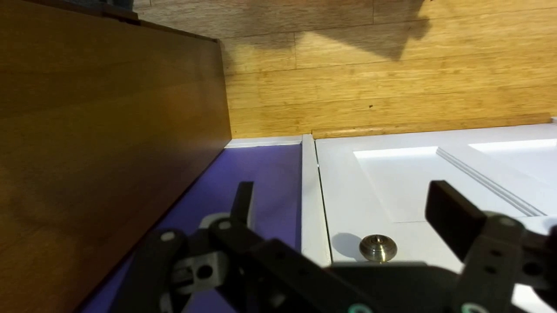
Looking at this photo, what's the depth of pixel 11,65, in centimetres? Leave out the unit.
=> 35.1
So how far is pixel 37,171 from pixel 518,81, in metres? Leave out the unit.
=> 1.540
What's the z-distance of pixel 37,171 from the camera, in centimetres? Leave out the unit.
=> 37.8
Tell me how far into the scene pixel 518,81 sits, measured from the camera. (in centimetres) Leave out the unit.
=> 125.9
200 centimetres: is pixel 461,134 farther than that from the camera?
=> No
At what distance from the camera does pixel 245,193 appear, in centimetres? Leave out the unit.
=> 14.3
